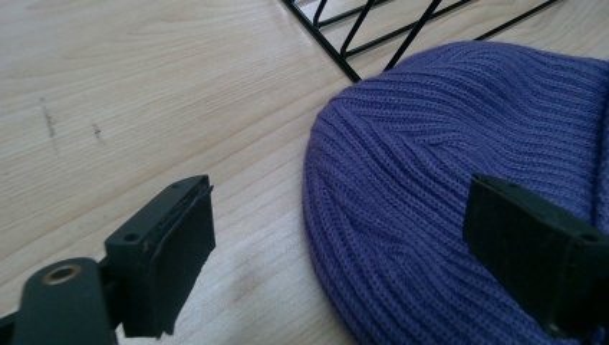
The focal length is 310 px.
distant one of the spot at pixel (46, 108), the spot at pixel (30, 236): The spot at pixel (46, 108)
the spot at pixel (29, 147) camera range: 6.4 inches
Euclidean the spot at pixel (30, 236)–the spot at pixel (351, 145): 6.1 inches
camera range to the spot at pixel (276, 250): 5.8 inches
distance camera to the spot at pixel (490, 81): 6.2 inches
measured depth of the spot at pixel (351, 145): 5.7 inches
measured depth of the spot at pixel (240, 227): 5.9 inches
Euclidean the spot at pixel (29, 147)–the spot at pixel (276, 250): 5.6 inches
